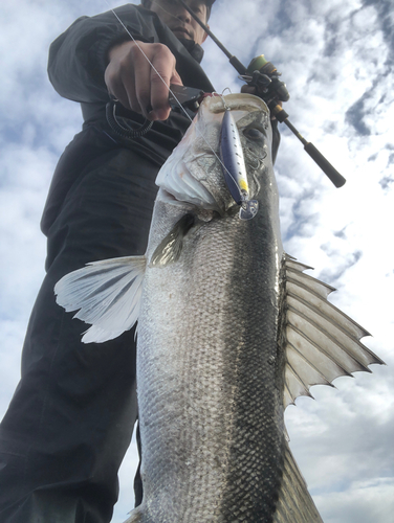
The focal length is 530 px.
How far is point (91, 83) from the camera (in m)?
0.719
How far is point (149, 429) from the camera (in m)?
0.449
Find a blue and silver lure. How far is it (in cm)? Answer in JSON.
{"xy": [236, 167], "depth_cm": 52.3}
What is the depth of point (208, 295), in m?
0.484
